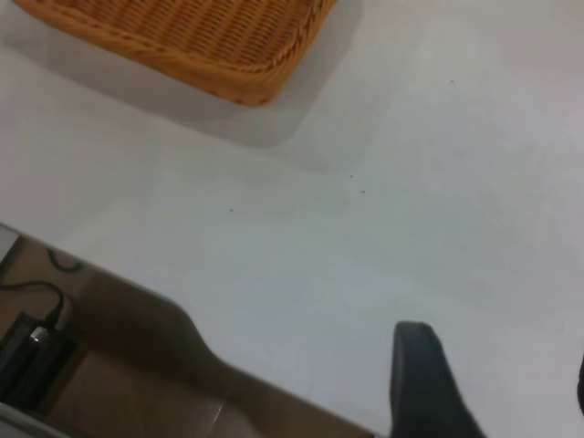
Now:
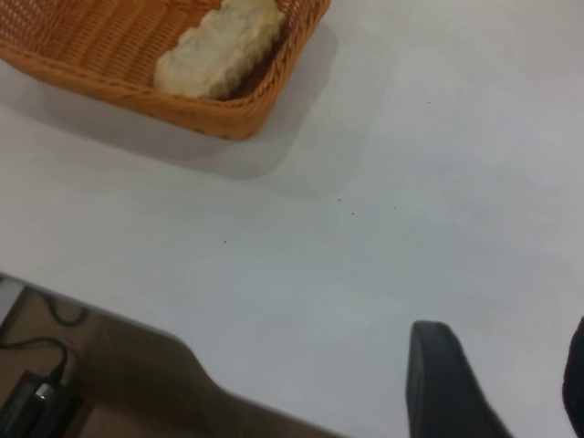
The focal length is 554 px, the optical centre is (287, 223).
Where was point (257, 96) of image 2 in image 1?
[276, 63]
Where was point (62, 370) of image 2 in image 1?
[57, 315]
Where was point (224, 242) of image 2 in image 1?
[230, 210]
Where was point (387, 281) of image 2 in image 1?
[392, 263]
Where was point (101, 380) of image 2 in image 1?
[96, 328]
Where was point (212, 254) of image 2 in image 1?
[217, 221]
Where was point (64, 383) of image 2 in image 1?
[58, 328]
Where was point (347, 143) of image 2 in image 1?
[363, 118]
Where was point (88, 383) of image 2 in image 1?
[82, 330]
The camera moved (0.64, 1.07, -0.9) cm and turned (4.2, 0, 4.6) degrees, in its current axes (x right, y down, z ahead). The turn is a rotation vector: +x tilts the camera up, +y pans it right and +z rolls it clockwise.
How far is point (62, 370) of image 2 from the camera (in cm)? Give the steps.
Match in image 1: (57, 315)
Lens distortion: small
Without the rotation = (57, 315) rotated by (-4.2, 0, -4.6) degrees = (63, 376)
Shift in y = 376 - 370 = 6 px, too small to triangulate
Depth ≈ 122.1 cm
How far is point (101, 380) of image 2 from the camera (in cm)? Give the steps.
Match in image 1: (96, 328)
Lens distortion: small
Without the rotation = (96, 328) rotated by (-4.2, 0, -4.6) degrees = (103, 386)
Shift in y = 386 - 380 = 6 px, too small to triangulate
Depth ≈ 120.9 cm
